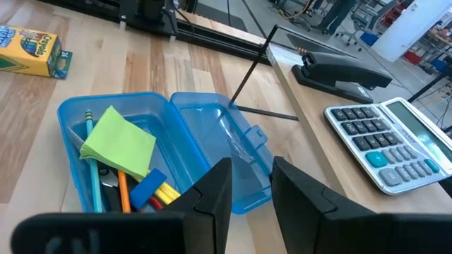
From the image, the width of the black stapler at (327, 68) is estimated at 0.059 m.
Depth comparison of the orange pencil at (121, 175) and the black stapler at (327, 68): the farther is the black stapler.
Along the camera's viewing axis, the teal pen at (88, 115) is 0.299 m out.
